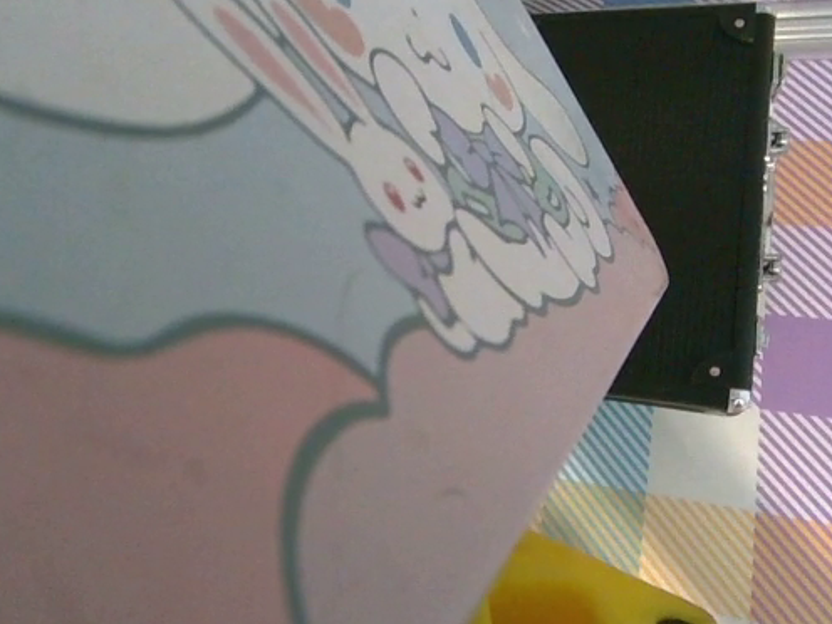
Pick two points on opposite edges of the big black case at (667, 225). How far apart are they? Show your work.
Real size ≈ 29.6 cm
Edges: (656, 9), (678, 408)
Size in pixels = √((678 - 656)² + (408 - 9)²) = 400 px
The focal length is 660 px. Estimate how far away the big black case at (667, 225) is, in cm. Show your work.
Distance = focal length × real size / size in pixels = 660 × 29.6 / 400 = 48.8 cm
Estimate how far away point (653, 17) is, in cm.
49.2
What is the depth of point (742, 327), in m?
0.43
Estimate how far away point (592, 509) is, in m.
0.59
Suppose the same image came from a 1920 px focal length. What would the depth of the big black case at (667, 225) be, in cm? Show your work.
Distance = focal length × real size / size in pixels = 1920 × 29.6 / 400 = 142.1 cm
